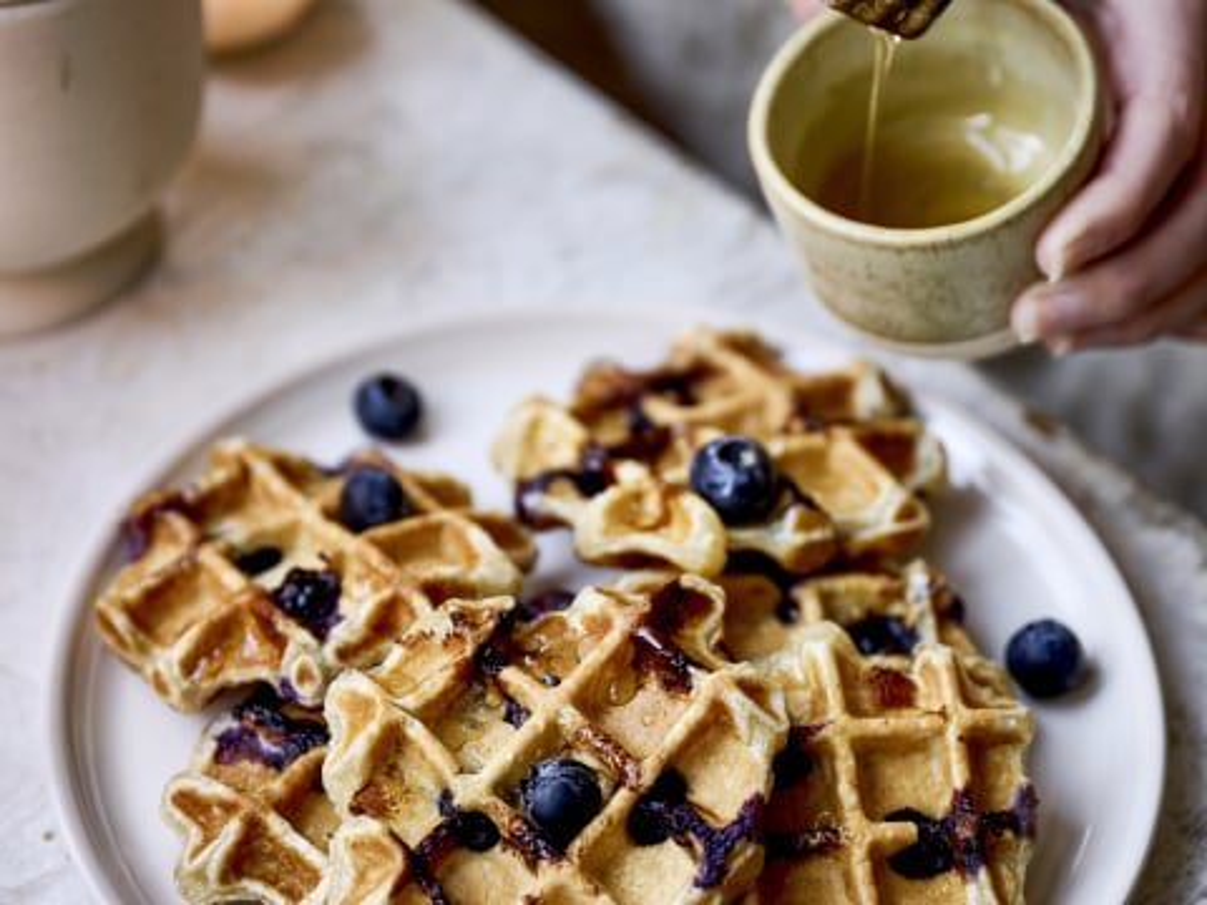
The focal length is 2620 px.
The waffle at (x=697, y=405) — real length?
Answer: It's about 95 mm long.
